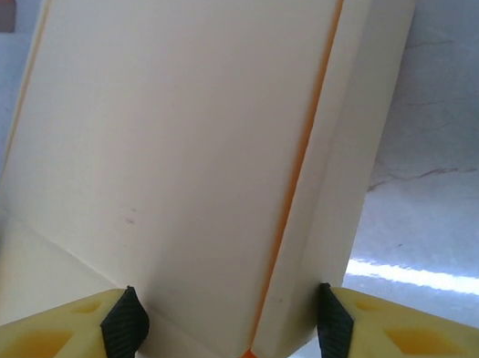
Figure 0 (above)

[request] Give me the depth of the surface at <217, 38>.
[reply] 101 millimeters
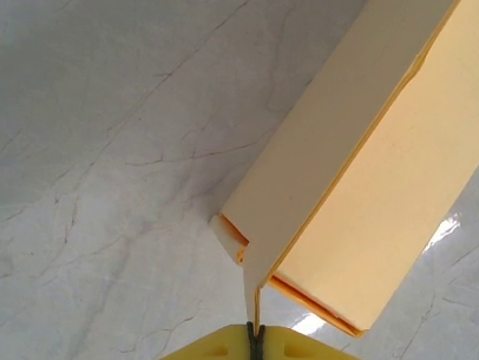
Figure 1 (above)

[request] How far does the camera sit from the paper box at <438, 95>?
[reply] 124 millimeters
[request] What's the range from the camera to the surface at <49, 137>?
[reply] 207 millimeters
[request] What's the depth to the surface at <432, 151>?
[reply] 125 millimeters
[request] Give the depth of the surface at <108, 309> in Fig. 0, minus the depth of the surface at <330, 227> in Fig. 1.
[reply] -44 millimeters
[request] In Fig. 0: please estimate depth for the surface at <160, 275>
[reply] 103 millimeters
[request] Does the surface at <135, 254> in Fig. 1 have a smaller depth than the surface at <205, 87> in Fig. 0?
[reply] No
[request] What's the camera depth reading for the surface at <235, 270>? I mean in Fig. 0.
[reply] 89 millimeters
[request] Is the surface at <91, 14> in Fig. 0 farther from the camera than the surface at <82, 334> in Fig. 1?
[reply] No
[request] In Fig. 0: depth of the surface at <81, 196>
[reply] 129 millimeters
